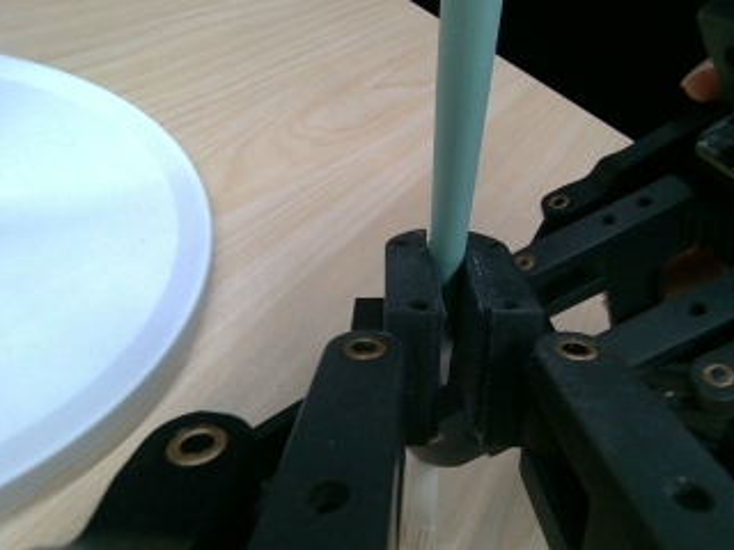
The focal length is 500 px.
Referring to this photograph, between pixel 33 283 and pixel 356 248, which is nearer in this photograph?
pixel 33 283

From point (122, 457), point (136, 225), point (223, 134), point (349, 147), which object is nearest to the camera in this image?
point (122, 457)

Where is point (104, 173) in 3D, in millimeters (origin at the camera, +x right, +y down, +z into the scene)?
(-109, -43, 217)

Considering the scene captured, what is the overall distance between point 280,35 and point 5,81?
0.165 metres

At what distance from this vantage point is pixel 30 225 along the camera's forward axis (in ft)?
0.636

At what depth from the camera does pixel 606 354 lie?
0.071 meters

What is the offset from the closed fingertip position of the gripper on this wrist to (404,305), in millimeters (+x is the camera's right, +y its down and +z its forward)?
(-13, 3, -26)

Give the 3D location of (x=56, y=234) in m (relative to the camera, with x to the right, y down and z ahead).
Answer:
(-0.115, -0.015, 0.194)

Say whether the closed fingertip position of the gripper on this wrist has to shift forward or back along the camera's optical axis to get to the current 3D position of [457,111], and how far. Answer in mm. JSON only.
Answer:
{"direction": "back", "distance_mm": 33}

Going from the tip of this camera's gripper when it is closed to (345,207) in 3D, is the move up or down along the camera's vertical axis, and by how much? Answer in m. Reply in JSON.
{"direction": "up", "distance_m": 0.037}

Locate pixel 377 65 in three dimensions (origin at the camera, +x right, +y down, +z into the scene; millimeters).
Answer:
(8, -147, 349)

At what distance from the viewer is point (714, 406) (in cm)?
9.1

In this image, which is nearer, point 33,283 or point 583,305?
point 33,283

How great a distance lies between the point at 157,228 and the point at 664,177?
18.3 centimetres

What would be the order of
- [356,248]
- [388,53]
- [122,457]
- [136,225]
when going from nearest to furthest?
[122,457] < [136,225] < [356,248] < [388,53]

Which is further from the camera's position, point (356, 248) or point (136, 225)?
point (356, 248)

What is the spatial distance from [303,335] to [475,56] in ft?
0.496

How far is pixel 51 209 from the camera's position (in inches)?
7.90

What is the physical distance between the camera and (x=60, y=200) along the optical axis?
20.4 cm

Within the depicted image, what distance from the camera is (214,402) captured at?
0.181 metres

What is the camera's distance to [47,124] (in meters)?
0.226

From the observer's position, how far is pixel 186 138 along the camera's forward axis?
10.12 inches

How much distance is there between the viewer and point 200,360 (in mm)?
189

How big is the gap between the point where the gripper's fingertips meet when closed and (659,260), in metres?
0.064

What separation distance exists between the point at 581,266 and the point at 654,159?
3.7cm

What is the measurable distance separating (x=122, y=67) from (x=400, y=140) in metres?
0.156
